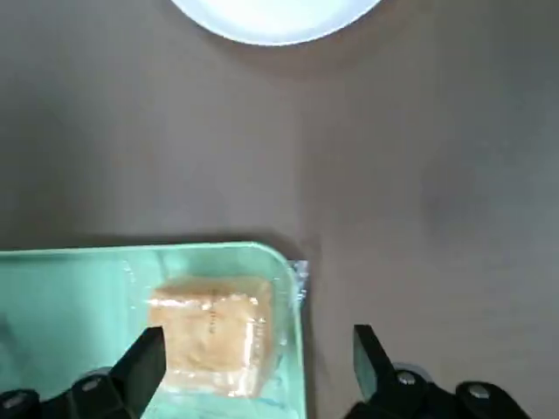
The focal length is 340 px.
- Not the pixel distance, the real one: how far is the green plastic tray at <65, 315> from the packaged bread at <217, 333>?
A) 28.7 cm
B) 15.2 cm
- B
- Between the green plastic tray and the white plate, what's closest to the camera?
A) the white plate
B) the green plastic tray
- A
